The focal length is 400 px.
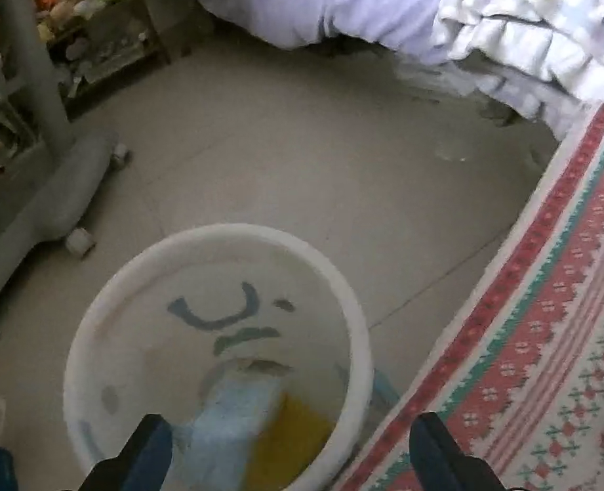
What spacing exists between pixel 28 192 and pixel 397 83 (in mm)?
906

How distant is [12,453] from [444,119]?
1.044 m

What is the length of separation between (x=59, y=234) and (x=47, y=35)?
85.4cm

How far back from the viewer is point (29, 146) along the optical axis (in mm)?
1214

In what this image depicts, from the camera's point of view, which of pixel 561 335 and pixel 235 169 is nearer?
pixel 561 335

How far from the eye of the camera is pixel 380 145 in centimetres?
76.1

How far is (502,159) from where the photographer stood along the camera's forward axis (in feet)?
2.228

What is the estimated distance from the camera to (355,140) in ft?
2.576

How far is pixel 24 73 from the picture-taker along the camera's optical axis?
2.167 ft

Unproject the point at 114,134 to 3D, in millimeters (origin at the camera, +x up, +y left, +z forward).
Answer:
(344, 541, 1073)

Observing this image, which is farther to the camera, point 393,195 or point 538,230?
point 393,195

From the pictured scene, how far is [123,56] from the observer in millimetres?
1262

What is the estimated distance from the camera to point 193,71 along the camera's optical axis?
4.028 ft

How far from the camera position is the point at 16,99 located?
1103 mm

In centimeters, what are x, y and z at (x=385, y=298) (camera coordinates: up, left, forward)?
(-7.1, -11.5, 54.8)

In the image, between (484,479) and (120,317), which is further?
(120,317)

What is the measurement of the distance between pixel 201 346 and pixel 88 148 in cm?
72.2
